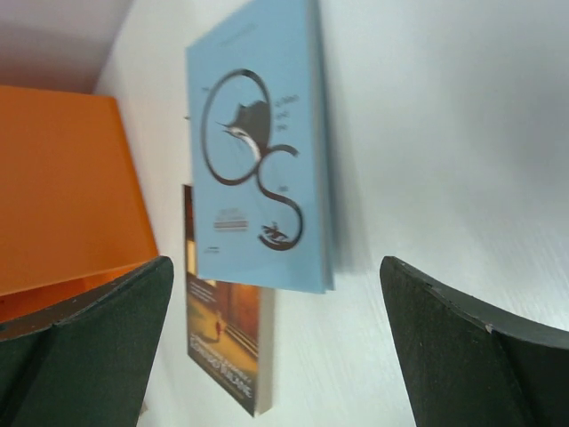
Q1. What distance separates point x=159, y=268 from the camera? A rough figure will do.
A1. 132 millimeters.

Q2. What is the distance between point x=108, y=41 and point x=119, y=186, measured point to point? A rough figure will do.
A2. 204 millimeters.

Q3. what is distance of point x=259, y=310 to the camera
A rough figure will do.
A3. 290 millimeters.

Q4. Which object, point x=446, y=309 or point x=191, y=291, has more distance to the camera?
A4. Point x=191, y=291.

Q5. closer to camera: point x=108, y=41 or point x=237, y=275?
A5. Point x=237, y=275.

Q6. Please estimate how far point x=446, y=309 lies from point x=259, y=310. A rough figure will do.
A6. 216 millimeters.

